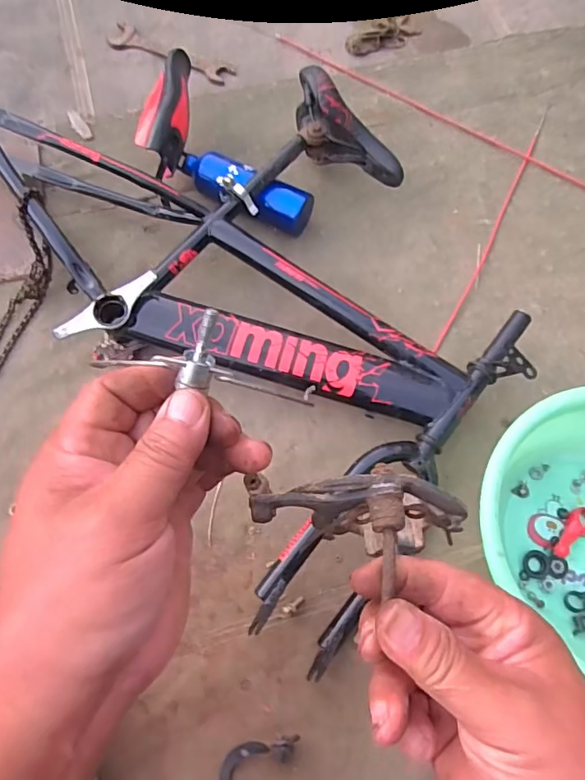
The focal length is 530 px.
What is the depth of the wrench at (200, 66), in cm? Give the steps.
Edge pixels: (116, 26), (236, 75)
Real size across the line of sight ≈ 24.1 cm
Size in the image = √((236 - 116)² + (75 - 26)²) = 130 px
Depth = focal length · real size / size in the image = 530 · 24.1 / 130 = 98.3 cm
